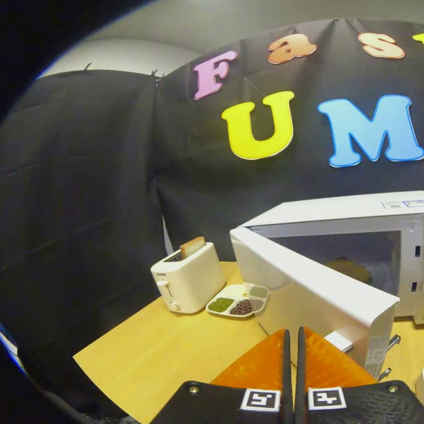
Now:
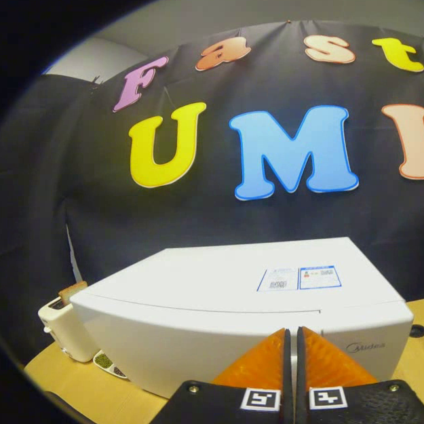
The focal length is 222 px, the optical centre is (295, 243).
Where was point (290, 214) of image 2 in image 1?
[373, 177]
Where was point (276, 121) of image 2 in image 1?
[355, 107]
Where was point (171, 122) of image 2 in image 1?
[263, 107]
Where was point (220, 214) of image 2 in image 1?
[316, 178]
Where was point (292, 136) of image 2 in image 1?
[370, 119]
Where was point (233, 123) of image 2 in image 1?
[320, 108]
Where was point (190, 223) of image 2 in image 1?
[293, 187]
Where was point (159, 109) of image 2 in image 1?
[246, 96]
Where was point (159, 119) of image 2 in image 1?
[251, 104]
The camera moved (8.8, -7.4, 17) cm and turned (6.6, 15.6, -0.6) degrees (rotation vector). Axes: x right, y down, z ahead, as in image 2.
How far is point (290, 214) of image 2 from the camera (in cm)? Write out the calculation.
Match in image 1: (373, 177)
Lens distortion: too large to triangulate
Depth ≈ 58.7 cm
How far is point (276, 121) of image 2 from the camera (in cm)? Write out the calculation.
Match in image 1: (355, 107)
Lens distortion: too large to triangulate
Depth ≈ 53.6 cm
